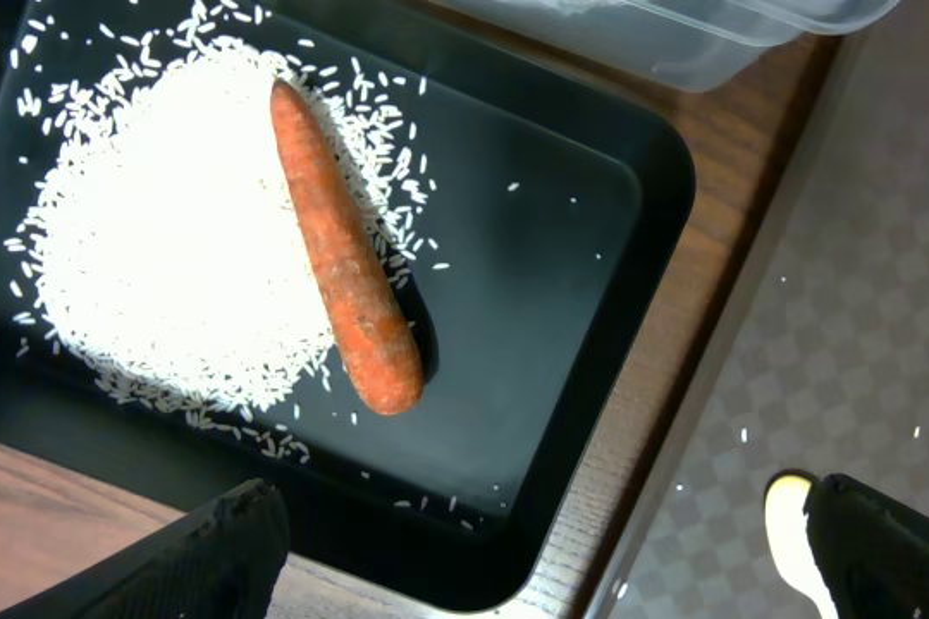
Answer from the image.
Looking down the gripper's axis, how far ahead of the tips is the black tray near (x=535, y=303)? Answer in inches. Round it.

About 5 inches

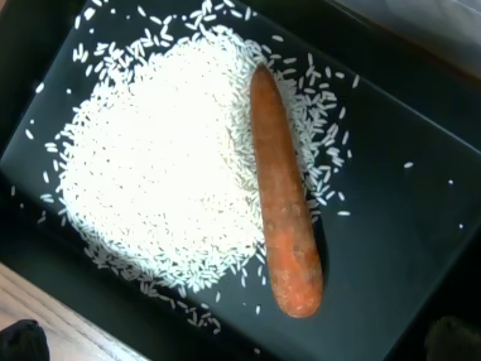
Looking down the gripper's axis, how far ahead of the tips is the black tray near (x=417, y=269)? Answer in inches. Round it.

About 4 inches

